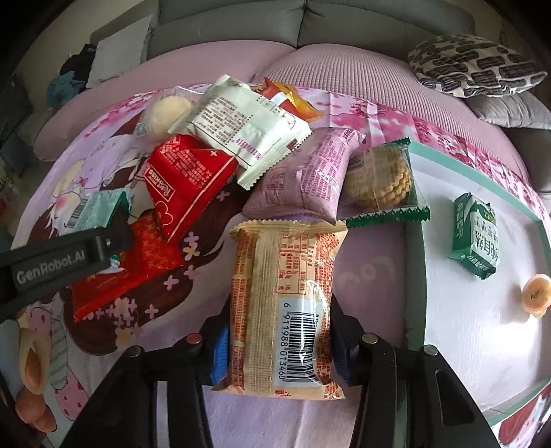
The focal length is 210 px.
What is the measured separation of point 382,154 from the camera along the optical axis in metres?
0.133

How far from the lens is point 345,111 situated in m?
0.218

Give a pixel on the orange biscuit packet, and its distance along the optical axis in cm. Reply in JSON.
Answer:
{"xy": [285, 303], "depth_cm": 8.5}

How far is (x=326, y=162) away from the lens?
12.1cm

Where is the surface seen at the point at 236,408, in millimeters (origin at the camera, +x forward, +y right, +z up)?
(91, -24, -93)

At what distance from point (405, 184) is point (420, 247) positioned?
44mm

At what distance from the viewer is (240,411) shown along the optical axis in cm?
9.0

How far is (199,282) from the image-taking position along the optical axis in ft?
0.413

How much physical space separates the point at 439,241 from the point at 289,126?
14.3cm

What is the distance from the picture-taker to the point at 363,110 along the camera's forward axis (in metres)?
0.224

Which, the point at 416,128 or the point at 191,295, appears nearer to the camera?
the point at 191,295

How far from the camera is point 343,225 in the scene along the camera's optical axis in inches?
4.20

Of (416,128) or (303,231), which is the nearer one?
(303,231)

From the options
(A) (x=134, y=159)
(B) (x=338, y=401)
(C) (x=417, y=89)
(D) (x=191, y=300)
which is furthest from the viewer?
(C) (x=417, y=89)

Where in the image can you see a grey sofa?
[310,20]

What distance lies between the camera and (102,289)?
11.3cm

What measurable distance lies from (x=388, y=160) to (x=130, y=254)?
19.6 cm

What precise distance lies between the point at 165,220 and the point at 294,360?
0.111 metres

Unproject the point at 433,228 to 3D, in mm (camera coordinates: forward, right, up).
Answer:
(139, 125, 12)
